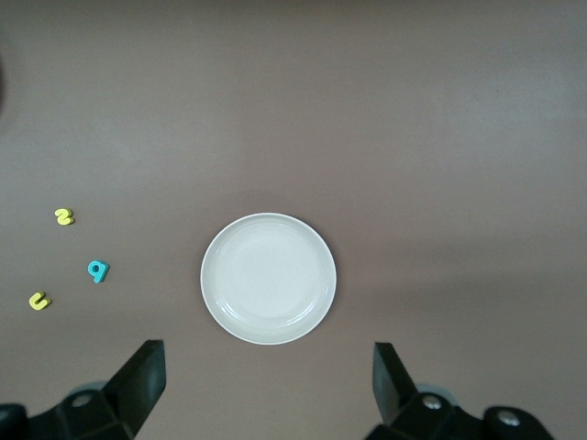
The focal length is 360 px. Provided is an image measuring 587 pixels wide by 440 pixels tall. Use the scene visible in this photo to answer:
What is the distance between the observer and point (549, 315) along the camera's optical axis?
0.544 m

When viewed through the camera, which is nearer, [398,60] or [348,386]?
[398,60]

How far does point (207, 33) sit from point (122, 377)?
50.9cm

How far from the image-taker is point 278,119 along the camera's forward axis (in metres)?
0.518

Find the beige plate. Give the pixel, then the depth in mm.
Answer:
(269, 280), 539 mm

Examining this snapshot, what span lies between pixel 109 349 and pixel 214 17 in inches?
20.86

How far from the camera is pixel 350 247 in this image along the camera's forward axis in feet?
1.762

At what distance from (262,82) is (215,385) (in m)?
0.474

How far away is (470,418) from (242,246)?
0.448m

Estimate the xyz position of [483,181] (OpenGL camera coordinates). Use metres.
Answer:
(0.280, 0.060, -0.525)

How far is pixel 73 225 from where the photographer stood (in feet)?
1.765

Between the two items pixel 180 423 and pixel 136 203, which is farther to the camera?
pixel 180 423

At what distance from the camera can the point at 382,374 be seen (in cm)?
13.0

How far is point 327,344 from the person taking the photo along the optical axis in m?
0.553

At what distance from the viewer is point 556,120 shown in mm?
515

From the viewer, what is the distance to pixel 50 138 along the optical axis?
524mm

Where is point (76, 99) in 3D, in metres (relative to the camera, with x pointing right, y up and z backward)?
(-0.323, 0.180, -0.518)
